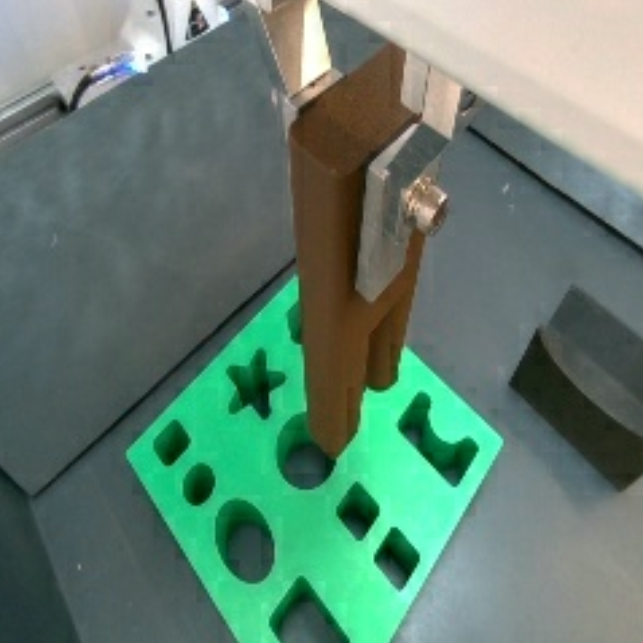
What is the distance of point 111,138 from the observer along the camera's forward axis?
40.8cm

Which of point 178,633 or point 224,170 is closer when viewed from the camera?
point 178,633

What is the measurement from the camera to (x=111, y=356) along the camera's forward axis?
41.6 centimetres

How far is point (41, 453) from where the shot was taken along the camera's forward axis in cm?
39.2

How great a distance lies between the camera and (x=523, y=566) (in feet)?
1.180

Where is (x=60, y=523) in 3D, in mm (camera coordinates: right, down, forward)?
(-241, 140, 383)

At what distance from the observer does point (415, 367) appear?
392mm

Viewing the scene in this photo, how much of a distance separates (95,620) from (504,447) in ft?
1.260

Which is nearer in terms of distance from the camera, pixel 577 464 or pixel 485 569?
pixel 485 569

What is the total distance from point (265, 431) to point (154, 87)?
0.286 meters

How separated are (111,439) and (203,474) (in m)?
0.123

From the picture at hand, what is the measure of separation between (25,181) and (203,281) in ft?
0.566

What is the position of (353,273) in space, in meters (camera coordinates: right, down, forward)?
(0.011, -0.012, 0.142)

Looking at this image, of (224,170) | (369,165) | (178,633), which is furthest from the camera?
(224,170)

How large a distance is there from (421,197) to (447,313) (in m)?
0.387

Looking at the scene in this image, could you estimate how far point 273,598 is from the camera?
307mm

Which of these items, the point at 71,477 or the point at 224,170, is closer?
the point at 71,477

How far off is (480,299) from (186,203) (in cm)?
33.7

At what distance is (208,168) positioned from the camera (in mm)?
452

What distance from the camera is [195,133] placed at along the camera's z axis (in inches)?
17.48

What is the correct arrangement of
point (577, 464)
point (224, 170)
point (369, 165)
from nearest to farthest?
point (369, 165) < point (577, 464) < point (224, 170)

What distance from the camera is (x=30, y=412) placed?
0.385 metres

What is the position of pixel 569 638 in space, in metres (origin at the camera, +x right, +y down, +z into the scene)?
(0.199, 0.191, 0.335)
